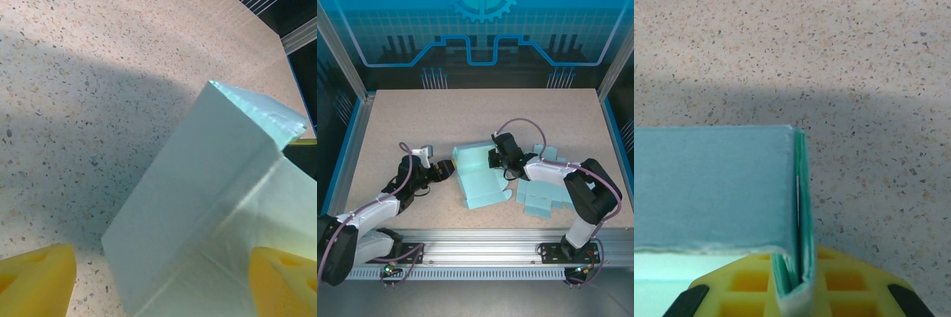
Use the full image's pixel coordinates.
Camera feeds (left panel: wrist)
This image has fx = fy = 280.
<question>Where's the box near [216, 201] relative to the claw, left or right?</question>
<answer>right</answer>
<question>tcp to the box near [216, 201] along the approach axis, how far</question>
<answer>0.6in</answer>
